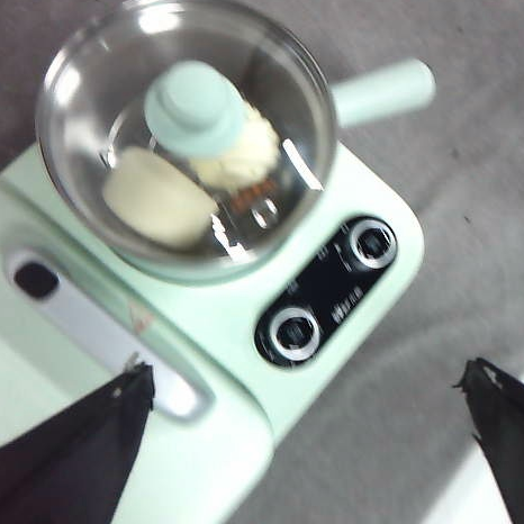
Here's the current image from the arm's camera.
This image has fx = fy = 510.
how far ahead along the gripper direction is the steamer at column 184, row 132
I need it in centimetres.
14.8 centimetres
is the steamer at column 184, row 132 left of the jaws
yes
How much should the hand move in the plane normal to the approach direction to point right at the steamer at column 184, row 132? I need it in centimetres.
6.2 centimetres to the left and 4.0 centimetres up
